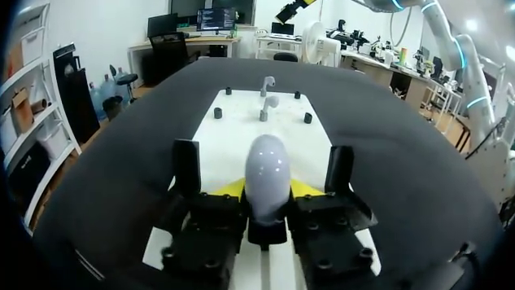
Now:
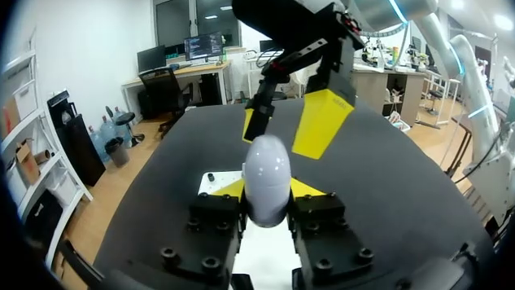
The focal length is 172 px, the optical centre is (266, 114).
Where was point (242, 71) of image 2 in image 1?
[251, 49]
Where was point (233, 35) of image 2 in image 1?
[245, 14]
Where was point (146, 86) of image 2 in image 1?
[153, 50]
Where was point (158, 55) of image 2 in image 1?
[169, 23]
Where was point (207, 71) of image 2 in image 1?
[216, 42]
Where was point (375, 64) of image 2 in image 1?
[382, 61]
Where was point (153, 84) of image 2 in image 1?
[160, 48]
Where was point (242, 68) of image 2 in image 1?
[250, 45]
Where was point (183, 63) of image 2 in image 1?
[193, 33]
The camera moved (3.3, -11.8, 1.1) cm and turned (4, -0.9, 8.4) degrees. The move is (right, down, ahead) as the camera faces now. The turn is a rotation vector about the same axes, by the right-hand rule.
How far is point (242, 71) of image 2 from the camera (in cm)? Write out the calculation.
In image 1: (251, 49)
Lens distortion: small
With the camera's turn undone = (251, 49) rotated by (-4, 0.9, -8.4) degrees = (246, 65)
Disparity in y = 65 - 71 = -6 px, too small to triangulate
Estimated depth ≈ 251.0 cm
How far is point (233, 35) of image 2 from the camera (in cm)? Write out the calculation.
In image 1: (245, 14)
Lens distortion: too large to triangulate
Estimated depth ≈ 259.6 cm
